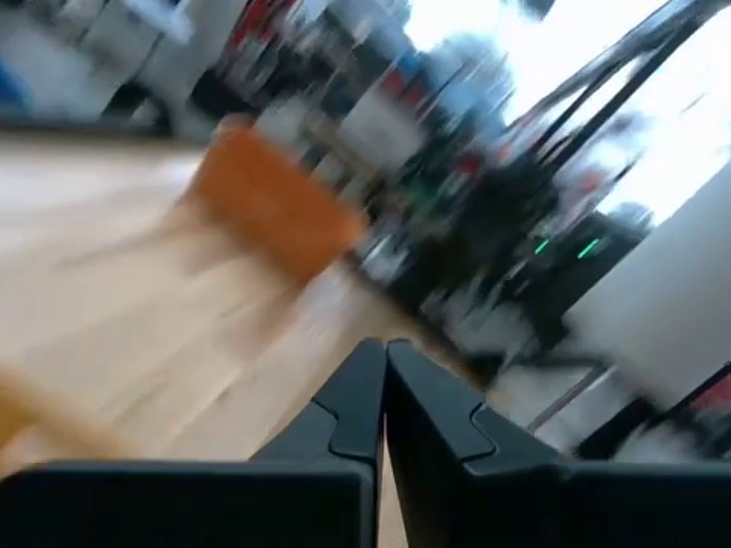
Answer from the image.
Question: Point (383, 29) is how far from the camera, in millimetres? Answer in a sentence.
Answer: The z-distance from the camera to point (383, 29) is 4425 mm.

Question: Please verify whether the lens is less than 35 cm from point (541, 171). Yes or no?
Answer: No

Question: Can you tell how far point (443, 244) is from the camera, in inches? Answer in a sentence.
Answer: The distance between the lens and point (443, 244) is 28.0 in.

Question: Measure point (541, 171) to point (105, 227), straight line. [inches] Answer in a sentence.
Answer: Taking depth into account, point (541, 171) and point (105, 227) are 19.3 in apart.

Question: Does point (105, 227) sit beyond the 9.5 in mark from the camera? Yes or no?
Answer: Yes

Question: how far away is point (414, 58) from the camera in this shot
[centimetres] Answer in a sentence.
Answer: The camera sees point (414, 58) at a depth of 445.1 cm.

